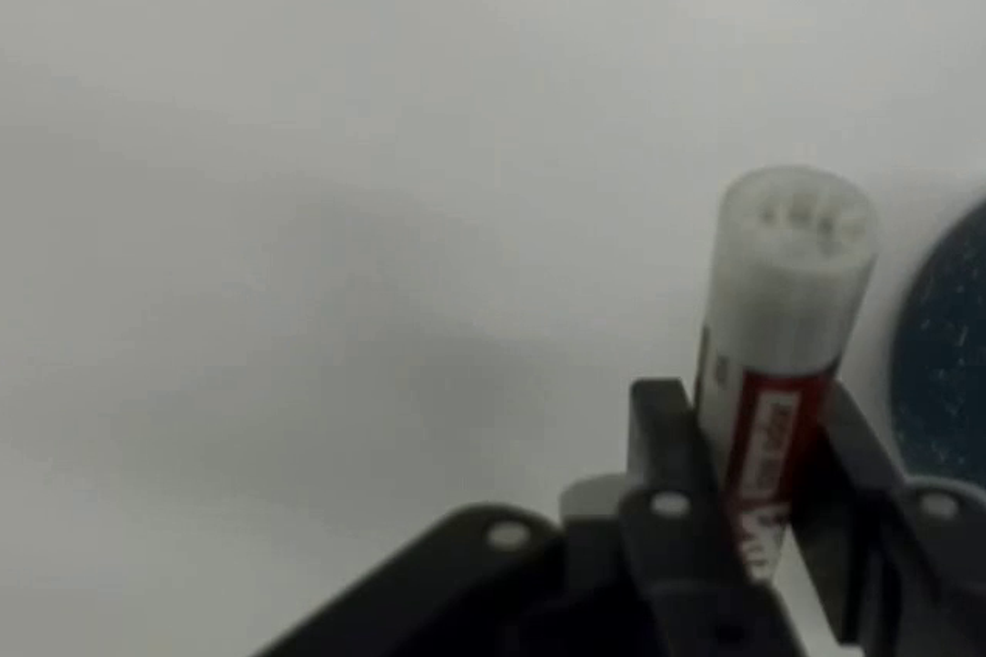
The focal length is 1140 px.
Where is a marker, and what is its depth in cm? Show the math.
Pixel: (799, 217)
Edges: (701, 346), (829, 388)
Span in the image = √((829 - 701)² + (388 - 346)²) = 135 px
Actual span ≈ 1.7 cm
Distance = focal length · actual span / span in the image = 1140 · 1.7 / 135 = 14.4 cm
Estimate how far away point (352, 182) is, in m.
0.24
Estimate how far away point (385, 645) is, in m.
0.10
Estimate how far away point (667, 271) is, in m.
0.25
